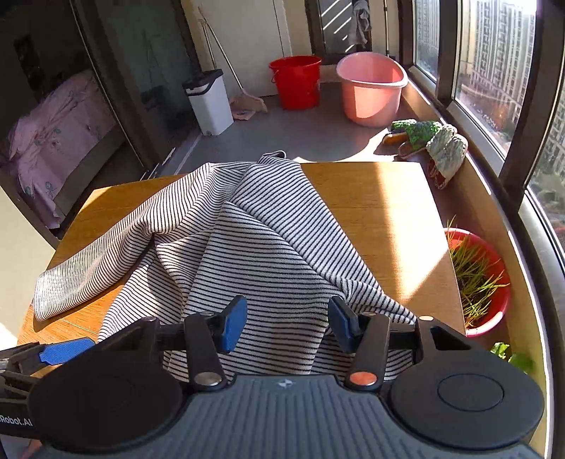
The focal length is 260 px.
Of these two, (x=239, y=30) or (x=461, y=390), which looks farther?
(x=239, y=30)

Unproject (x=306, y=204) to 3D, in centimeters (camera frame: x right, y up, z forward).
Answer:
(1.7, 3.1, 21.6)

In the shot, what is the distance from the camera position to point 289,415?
46 mm

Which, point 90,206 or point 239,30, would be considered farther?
point 239,30

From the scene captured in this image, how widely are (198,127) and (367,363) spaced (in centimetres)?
168.5

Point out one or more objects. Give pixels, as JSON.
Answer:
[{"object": "striped garment", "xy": [247, 247]}, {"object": "wooden table", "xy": [381, 197]}]

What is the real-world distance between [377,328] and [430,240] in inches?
5.89

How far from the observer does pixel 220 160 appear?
4.017 feet

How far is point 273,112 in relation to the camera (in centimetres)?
135.5

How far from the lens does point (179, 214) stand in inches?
9.15

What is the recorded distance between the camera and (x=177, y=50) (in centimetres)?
135.6

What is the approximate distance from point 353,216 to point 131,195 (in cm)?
34.5

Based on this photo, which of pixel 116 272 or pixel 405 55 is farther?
pixel 405 55

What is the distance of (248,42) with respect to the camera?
1.376m

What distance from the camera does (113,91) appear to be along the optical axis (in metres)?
0.891

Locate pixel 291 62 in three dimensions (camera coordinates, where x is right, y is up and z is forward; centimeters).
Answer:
(3.6, 105.7, 130.4)

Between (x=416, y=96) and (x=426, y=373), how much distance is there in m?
1.262

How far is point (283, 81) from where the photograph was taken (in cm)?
129.2
